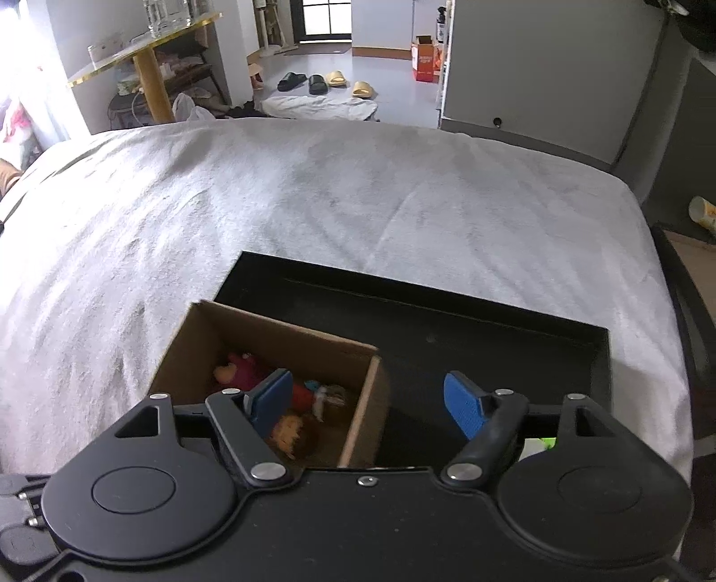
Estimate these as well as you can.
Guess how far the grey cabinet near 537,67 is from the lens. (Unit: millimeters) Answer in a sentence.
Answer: The z-distance from the camera to the grey cabinet near 537,67 is 1017 millimeters.
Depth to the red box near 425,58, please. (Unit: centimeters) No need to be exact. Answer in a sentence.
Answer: The red box near 425,58 sits 166 centimeters from the camera.
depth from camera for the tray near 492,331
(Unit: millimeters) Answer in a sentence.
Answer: From where the picture was taken, the tray near 492,331 is about 323 millimeters away.
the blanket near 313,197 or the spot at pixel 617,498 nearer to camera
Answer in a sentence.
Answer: Of the blanket near 313,197 and the spot at pixel 617,498, the lower depth value goes to the spot at pixel 617,498.
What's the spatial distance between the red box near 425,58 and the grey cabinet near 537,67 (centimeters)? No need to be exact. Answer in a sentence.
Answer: The distance from the red box near 425,58 to the grey cabinet near 537,67 is 89 centimeters.
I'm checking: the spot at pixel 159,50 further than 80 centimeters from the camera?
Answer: Yep
